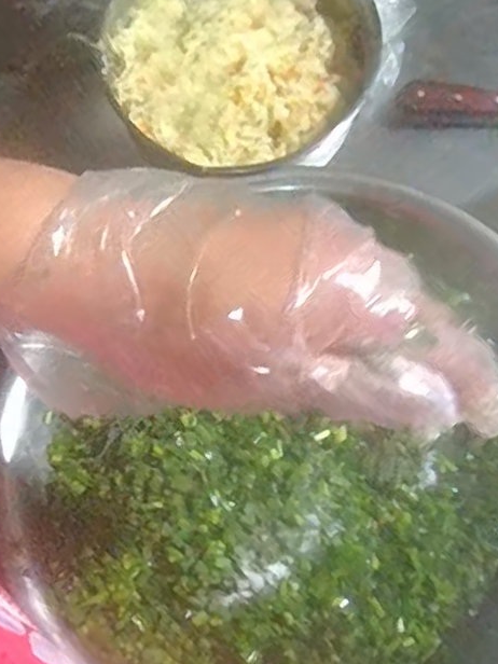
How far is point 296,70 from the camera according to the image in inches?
21.53

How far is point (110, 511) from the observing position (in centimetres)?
43.5

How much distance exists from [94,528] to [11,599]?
0.222 ft

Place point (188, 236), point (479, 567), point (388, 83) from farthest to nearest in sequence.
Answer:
point (388, 83), point (479, 567), point (188, 236)

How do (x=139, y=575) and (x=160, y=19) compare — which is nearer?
(x=139, y=575)

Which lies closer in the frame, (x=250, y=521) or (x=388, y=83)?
(x=250, y=521)

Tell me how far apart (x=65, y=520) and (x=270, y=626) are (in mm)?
149

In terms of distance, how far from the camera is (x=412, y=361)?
0.713ft

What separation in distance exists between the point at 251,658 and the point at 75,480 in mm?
164

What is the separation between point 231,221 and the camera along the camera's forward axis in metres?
0.216

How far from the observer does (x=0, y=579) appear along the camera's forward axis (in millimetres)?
388

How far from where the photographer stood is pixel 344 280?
20.4cm

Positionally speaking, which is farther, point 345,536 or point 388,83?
point 388,83

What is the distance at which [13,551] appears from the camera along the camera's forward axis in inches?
15.95

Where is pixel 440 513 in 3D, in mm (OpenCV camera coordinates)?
(129, 124, 460)

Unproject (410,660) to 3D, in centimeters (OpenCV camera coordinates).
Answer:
(10.8, 22.1, 44.7)

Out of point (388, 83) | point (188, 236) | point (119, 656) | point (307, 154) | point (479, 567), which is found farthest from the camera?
point (388, 83)

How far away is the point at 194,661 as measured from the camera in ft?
1.414

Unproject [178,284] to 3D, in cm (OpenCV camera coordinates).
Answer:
(-2.1, -1.3, 20.4)

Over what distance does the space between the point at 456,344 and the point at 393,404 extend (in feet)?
0.089

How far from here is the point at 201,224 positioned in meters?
0.215

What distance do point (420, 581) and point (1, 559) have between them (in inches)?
10.39
